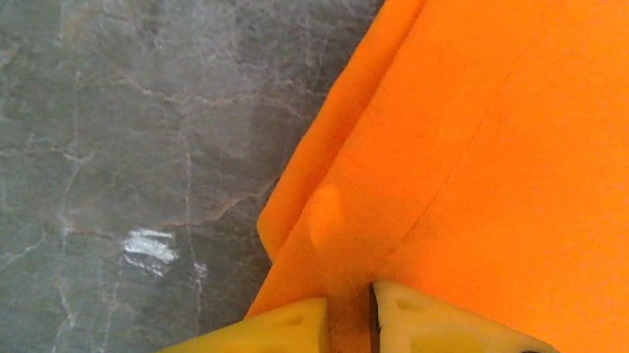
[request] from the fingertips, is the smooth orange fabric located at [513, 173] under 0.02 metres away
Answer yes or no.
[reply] no
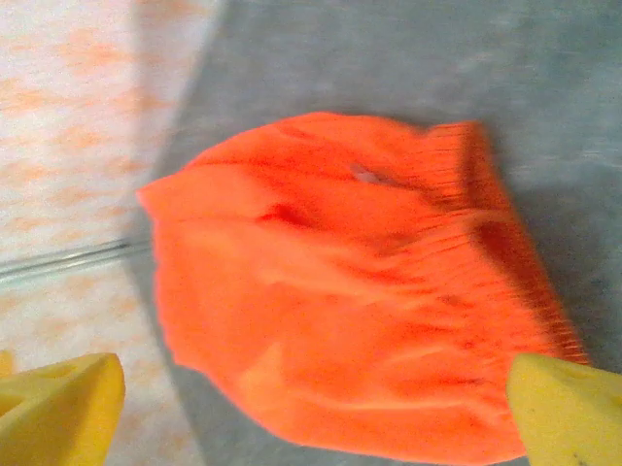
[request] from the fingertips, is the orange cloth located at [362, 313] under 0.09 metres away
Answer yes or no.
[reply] no
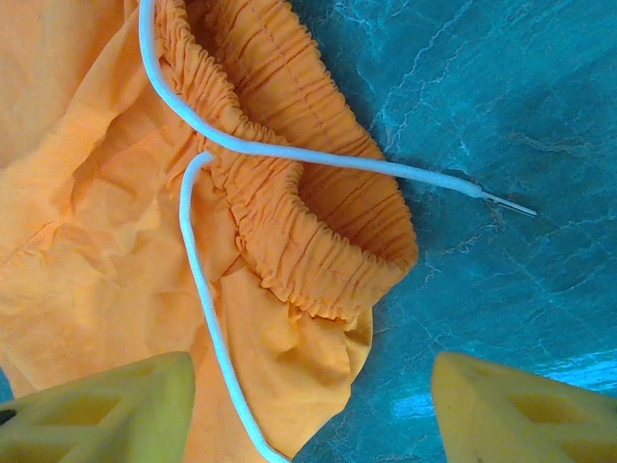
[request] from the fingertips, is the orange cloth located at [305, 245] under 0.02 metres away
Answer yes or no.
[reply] no
